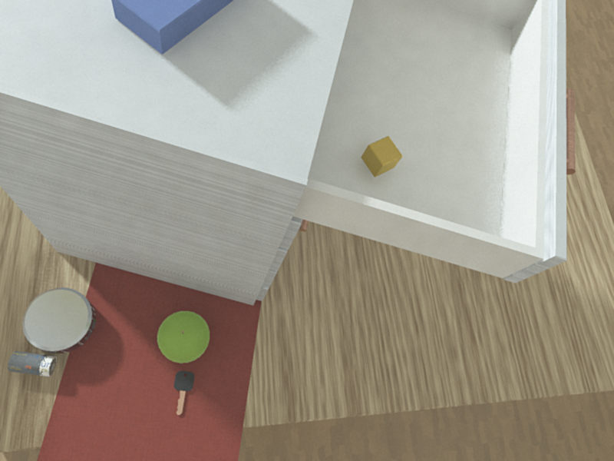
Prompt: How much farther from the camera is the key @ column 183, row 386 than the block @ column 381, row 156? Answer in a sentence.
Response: The extra depth of the key @ column 183, row 386 over the block @ column 381, row 156 is 8.5 inches.

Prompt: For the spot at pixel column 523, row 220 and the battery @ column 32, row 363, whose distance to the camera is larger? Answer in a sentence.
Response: In this photo, of the spot at pixel column 523, row 220 and the battery @ column 32, row 363, the more distant one is the battery @ column 32, row 363.

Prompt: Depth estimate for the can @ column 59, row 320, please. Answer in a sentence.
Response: The estimated depth of the can @ column 59, row 320 from the camera is 24.7 inches.

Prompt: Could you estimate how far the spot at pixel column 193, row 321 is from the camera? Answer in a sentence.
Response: Relative to the camera, the spot at pixel column 193, row 321 sits at a depth of 25.1 inches.

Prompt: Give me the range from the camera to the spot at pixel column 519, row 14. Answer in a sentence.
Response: The range from the camera to the spot at pixel column 519, row 14 is 21.9 inches.

